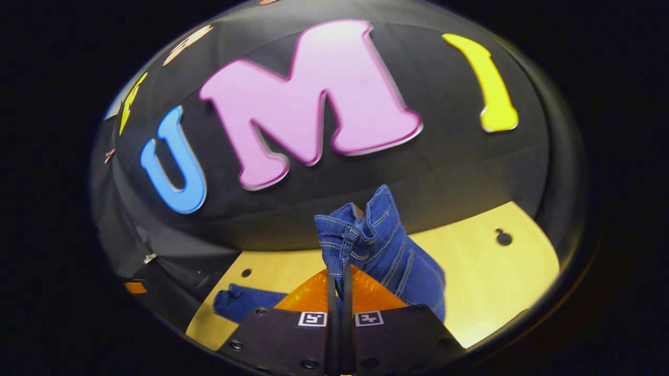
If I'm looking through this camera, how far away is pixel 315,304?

Maybe 7.5 centimeters.

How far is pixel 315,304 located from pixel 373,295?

My estimate is 3.6 centimeters.

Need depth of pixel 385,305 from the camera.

Roughly 7.0 centimeters from the viewpoint.

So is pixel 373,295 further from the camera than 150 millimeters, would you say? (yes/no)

no

